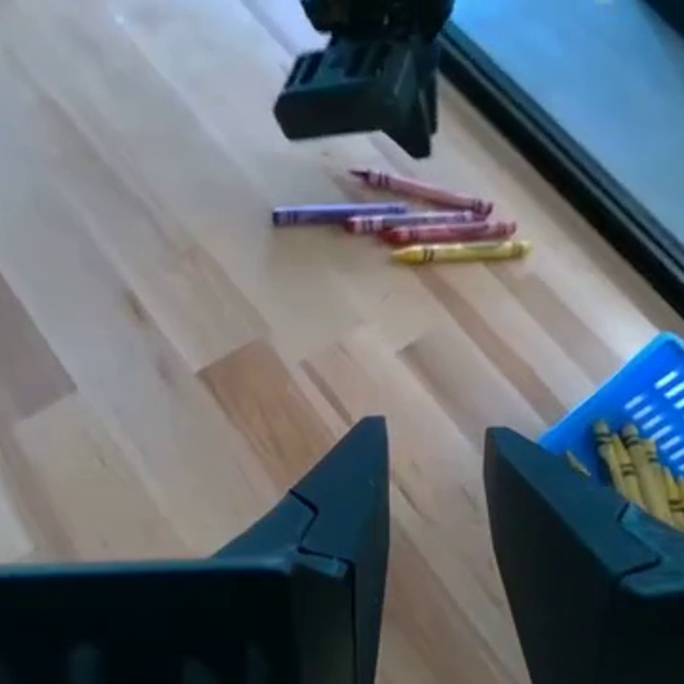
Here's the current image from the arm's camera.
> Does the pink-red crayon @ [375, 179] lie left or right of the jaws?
left
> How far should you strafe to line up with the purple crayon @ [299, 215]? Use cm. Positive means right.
-6.3
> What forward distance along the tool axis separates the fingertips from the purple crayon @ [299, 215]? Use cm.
24.7
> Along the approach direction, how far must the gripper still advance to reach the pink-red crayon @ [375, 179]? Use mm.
286
